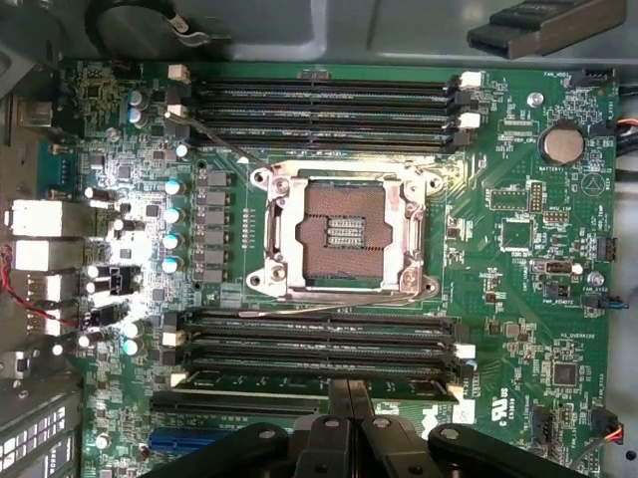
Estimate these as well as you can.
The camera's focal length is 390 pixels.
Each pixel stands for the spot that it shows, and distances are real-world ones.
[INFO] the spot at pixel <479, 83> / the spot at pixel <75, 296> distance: 24.1 cm
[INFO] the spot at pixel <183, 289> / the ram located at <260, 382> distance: 6.6 cm
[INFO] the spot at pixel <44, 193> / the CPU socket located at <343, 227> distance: 16.0 cm
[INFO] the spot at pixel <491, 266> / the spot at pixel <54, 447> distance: 24.7 cm
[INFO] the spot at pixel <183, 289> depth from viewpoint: 21.6 cm
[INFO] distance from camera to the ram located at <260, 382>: 19.8 cm
